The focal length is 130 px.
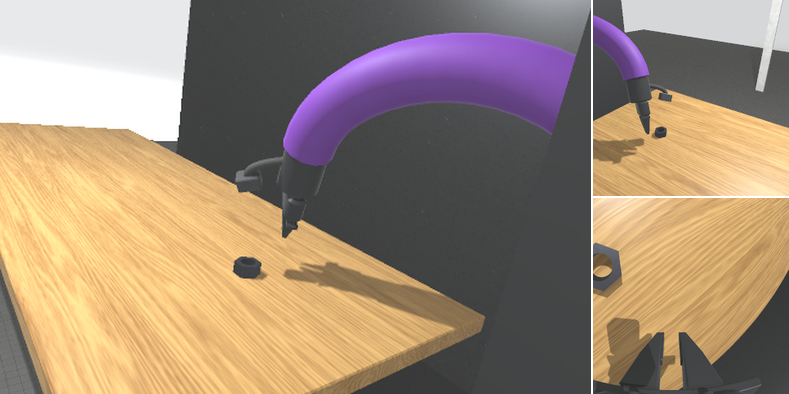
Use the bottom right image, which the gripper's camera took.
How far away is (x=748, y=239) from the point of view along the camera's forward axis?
0.670 ft

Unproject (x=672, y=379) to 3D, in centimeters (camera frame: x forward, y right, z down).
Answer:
(22.0, -3.1, 16.3)

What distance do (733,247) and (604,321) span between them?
0.207 metres

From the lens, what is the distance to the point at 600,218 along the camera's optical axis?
0.090m

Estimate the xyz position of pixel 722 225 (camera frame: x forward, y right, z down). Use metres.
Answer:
(0.167, 0.049, -0.100)

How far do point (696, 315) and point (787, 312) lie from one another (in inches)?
20.64

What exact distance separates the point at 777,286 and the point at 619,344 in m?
0.403

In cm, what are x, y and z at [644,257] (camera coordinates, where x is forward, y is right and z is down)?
(12.8, -4.8, -4.1)

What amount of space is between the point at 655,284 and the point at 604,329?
0.269ft

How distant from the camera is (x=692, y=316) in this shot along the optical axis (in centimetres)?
18.8

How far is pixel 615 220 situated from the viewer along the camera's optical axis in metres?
0.099

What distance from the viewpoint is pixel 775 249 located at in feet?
0.884

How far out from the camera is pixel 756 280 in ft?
0.825

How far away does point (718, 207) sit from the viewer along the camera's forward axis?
0.155m

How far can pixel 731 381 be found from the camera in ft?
1.304

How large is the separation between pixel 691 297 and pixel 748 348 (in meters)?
0.428

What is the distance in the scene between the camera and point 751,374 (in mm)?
385
